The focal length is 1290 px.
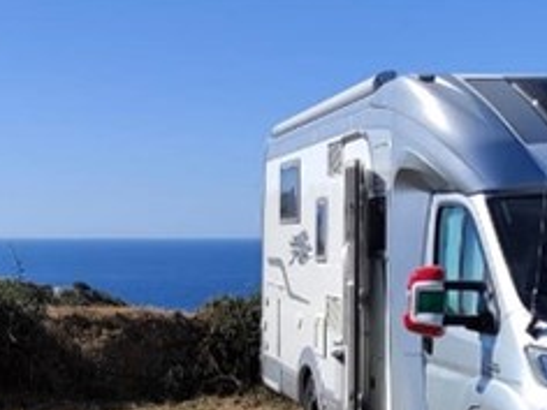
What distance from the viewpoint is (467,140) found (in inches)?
288

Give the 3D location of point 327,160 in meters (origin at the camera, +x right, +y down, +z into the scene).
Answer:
(0.38, -0.31, 9.50)

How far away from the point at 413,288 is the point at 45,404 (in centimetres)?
752

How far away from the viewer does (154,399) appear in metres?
14.0

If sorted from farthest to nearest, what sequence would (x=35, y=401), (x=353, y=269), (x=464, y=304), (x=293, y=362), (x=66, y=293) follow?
(x=66, y=293)
(x=35, y=401)
(x=293, y=362)
(x=353, y=269)
(x=464, y=304)

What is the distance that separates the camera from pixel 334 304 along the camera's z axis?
360 inches

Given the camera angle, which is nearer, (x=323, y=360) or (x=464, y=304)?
(x=464, y=304)

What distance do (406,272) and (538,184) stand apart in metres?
1.13

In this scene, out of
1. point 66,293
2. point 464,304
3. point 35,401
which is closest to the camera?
point 464,304

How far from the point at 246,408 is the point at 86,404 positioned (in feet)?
5.58

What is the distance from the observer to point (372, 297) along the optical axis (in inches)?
340

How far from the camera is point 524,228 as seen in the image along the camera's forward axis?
23.1 feet

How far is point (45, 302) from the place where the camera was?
48.2 ft

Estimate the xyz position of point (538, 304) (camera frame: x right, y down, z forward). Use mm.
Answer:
(1299, 499, 6637)

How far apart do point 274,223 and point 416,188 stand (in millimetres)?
3437

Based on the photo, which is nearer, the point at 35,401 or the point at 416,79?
the point at 416,79

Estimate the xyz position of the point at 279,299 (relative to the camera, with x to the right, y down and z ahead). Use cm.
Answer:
(4, 82, 1117)

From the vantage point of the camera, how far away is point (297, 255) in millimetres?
10326

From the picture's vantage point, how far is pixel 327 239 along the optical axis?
30.8 feet

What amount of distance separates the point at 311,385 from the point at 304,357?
0.79 feet

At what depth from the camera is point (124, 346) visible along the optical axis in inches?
558

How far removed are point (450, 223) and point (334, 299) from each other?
180 centimetres

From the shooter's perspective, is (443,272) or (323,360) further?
(323,360)
